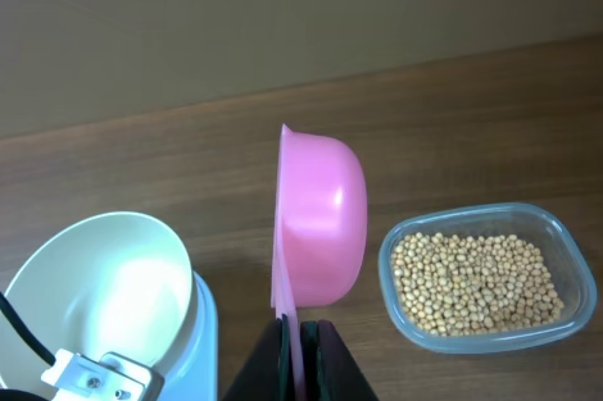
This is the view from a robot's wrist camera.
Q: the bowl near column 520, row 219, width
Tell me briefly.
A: Somewhere near 16.1 cm.
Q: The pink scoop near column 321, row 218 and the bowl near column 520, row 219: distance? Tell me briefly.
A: About 32.8 cm.
